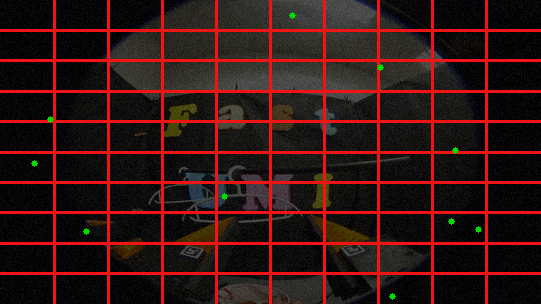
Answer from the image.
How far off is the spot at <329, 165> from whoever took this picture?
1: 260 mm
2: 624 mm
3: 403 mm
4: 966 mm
1: 260 mm

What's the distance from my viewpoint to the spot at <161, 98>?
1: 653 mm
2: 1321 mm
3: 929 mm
3: 929 mm

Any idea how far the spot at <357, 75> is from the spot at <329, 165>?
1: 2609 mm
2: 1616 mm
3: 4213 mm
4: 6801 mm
1: 2609 mm

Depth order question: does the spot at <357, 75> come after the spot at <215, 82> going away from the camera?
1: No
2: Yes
2: Yes

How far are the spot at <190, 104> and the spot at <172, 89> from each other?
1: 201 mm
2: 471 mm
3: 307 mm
2: 471 mm

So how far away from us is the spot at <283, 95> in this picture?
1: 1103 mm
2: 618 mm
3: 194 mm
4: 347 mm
1: 1103 mm

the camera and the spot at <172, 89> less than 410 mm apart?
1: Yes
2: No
2: No

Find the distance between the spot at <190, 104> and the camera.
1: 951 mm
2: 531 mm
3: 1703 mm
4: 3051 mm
1: 951 mm

